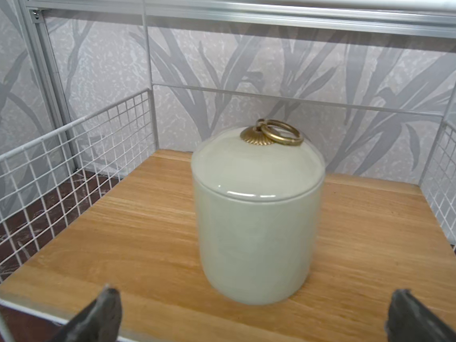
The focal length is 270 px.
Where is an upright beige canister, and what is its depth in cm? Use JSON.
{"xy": [259, 220], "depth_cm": 12.9}
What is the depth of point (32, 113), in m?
0.633
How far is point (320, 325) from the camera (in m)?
0.152
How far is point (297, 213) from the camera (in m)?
0.132
